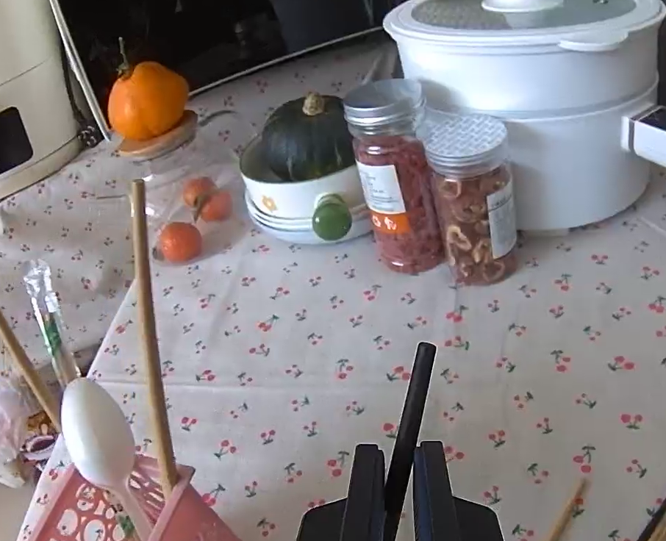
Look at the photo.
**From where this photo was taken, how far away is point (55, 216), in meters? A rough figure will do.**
Its depth is about 0.65 meters.

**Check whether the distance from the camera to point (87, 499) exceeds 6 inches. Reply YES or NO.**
YES

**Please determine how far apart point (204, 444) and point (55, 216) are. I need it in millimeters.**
Somewhere around 442 millimeters.

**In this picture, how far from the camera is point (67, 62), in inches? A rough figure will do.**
About 25 inches from the camera.

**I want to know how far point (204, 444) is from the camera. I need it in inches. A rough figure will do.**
14 inches.

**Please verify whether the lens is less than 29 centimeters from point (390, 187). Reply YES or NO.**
NO

